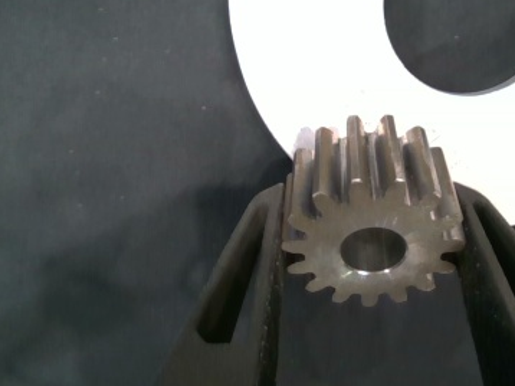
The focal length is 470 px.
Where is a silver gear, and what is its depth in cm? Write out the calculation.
Position in the image: (371, 229)
Edge pixels: (286, 211), (459, 211)
Size in pixels = 459 − 286 = 173 px
True size ≈ 3.7 cm
Depth = focal length × true size ÷ size in pixels = 470 × 3.7 ÷ 173 = 10.1 cm
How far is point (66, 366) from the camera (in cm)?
19.2
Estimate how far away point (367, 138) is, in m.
0.118
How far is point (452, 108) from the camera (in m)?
0.138
